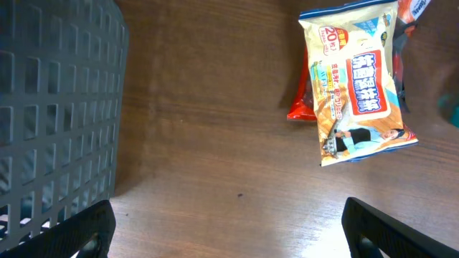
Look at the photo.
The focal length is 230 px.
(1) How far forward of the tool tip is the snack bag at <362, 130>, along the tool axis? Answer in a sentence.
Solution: To be level with the snack bag at <362, 130>, the gripper must still advance 0.206 m.
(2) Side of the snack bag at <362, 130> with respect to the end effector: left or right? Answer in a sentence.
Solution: To bring the tool in line with the snack bag at <362, 130>, nudge it right.
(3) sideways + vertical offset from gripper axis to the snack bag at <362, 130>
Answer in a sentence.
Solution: The alignment correction needed for the snack bag at <362, 130> in the end effector's frame is 0.176 m to the right and 0.064 m down.
